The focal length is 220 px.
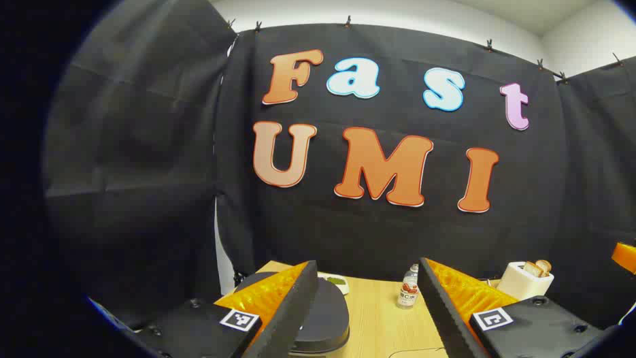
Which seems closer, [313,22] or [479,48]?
[479,48]

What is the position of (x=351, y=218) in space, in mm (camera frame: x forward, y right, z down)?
(852, 130, 179)

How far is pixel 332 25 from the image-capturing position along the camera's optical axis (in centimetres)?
85.3

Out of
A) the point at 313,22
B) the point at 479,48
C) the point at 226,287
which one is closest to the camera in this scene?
the point at 479,48

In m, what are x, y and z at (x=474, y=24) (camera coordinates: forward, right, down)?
(0.691, 0.832, -1.026)

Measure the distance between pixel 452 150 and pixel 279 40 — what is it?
1050mm

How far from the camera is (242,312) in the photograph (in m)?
0.080

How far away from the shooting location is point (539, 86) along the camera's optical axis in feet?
1.899

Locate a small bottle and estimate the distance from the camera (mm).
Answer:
(409, 286), 547 mm

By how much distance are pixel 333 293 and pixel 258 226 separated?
2.273ft

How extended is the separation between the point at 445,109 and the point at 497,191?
469mm

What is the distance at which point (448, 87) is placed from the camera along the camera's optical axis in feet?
2.399

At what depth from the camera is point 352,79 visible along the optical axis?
0.838m

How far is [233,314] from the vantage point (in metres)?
0.076

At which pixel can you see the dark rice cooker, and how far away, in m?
(322, 324), 0.285 m

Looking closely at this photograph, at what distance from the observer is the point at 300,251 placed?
92.6 centimetres

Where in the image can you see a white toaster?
(526, 278)

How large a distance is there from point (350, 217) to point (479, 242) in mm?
591

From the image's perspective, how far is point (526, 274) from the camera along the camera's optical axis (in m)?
0.396

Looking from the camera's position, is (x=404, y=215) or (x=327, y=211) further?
(x=327, y=211)
